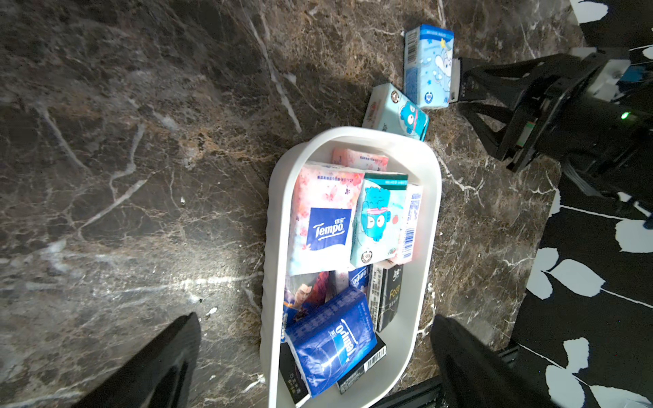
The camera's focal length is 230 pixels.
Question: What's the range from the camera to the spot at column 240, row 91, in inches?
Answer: 6.9in

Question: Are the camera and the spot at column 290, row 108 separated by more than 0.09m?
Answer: yes

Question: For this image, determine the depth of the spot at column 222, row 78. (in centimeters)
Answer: 16.7cm

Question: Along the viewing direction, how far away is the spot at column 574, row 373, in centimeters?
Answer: 58.4cm

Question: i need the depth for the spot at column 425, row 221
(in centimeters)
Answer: 22.4cm

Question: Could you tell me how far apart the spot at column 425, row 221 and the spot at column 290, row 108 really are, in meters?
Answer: 0.161m

